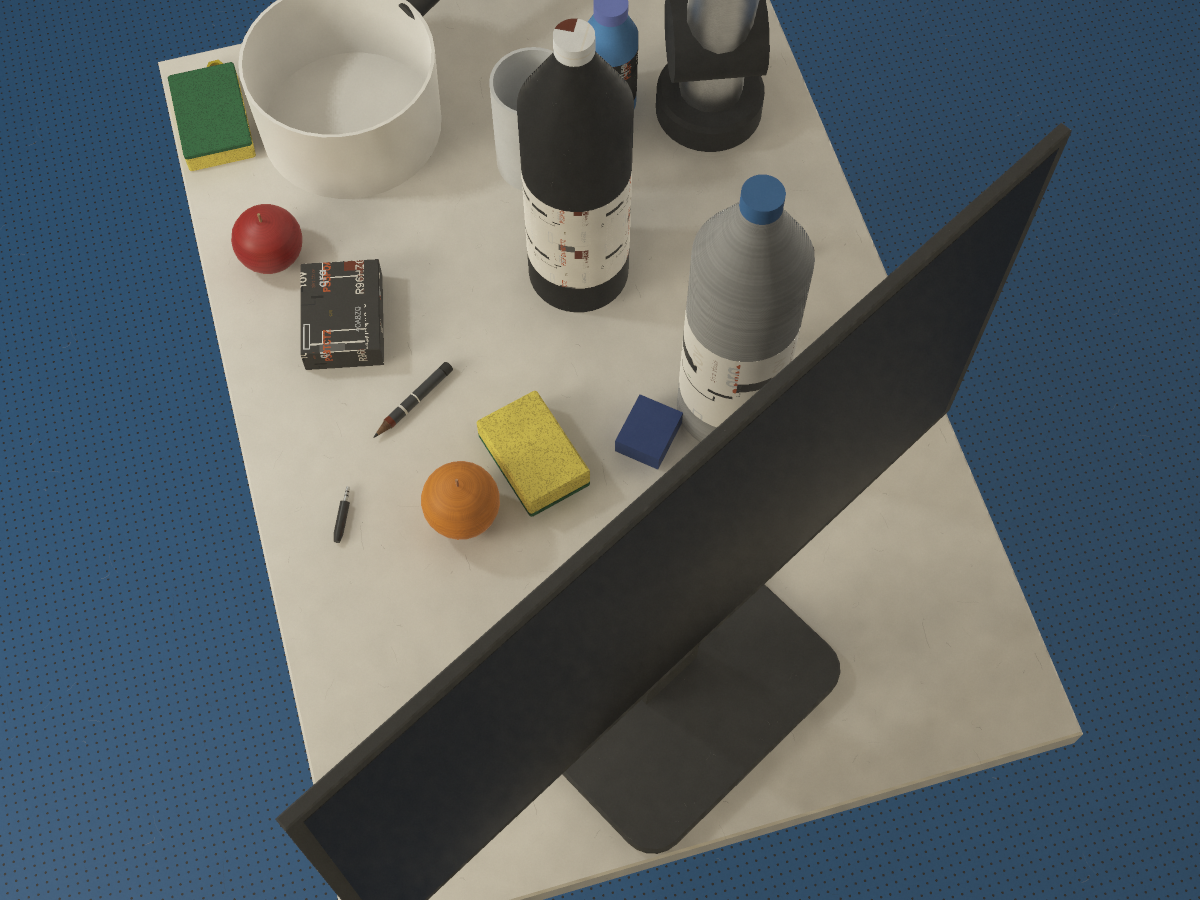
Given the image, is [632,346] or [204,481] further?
[204,481]

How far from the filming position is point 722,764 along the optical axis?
1216 millimetres

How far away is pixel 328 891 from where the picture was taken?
187.2 cm

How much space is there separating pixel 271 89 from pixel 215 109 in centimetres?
5.7

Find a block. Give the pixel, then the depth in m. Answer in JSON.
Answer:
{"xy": [648, 431], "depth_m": 1.325}

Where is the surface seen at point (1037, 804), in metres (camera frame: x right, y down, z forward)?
(0.521, 0.422, 1.917)

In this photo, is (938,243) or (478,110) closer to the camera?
(938,243)

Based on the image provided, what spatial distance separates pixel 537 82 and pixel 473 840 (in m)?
0.540

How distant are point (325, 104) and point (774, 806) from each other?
75.4 cm

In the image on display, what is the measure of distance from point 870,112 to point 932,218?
19.8 cm

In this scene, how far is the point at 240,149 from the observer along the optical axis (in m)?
1.448

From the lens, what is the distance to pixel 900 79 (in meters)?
2.377

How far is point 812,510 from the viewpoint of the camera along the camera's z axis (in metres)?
1.137

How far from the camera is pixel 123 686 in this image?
197.8 centimetres

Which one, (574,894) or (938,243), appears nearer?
(938,243)

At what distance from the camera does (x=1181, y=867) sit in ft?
6.186

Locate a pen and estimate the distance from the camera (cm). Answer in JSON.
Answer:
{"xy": [415, 398], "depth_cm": 134.9}

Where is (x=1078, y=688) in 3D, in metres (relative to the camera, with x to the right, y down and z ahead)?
(0.588, 0.293, 1.978)

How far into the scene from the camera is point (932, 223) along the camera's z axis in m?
2.269
